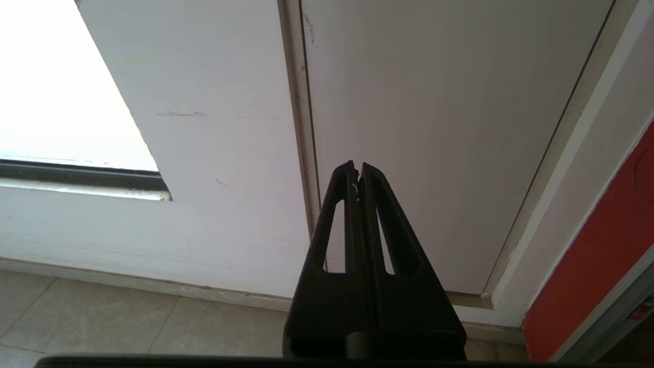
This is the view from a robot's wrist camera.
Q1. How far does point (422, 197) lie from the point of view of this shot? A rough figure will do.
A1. Roughly 84 centimetres

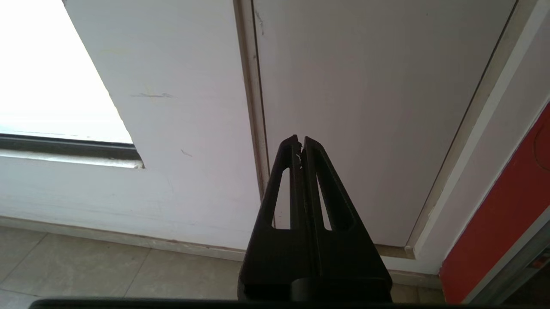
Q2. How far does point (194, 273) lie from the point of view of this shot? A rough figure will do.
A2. Roughly 121 centimetres

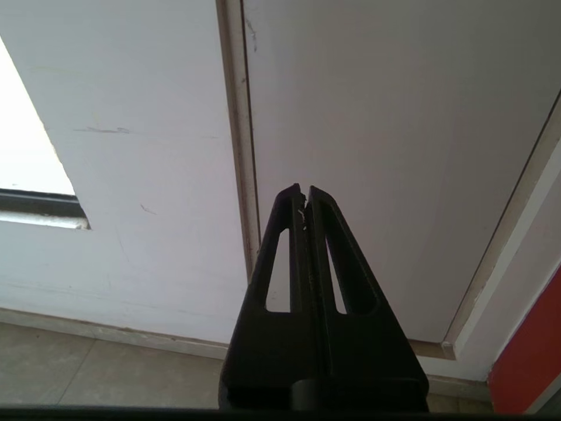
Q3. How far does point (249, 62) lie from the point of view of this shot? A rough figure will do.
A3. Roughly 66 centimetres

